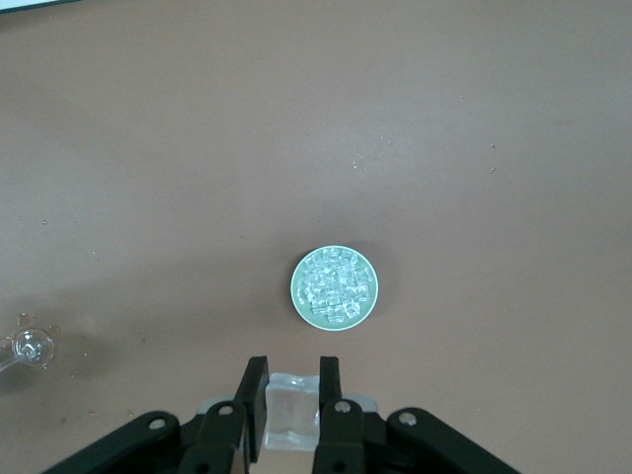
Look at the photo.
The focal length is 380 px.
### How far off is the point at (x=537, y=434) from the pale green bowl at (x=334, y=286), in m? Answer in a sentence.
The 3D distance between the pale green bowl at (x=334, y=286) and the point at (x=537, y=434) comes to 0.461 metres.

### Please verify whether the lens is less than 1 metre from the point at (x=96, y=400). (Y/N)
Y.

### How far off is the pale green bowl at (x=334, y=286) from whoever took this picture, in m? Answer in a sentence.
The depth of the pale green bowl at (x=334, y=286) is 0.605 metres.

